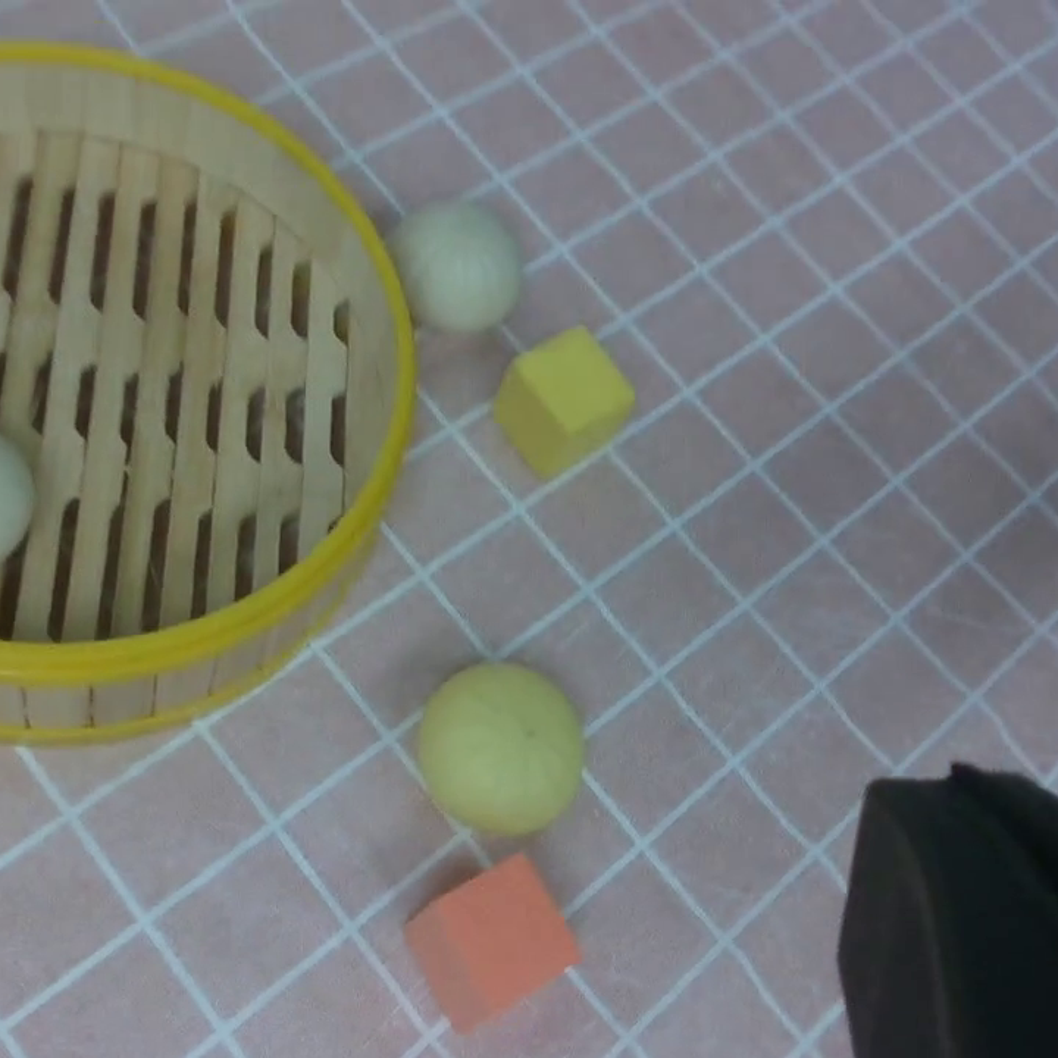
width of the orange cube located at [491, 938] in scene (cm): 4.6
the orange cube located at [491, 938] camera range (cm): 38.3
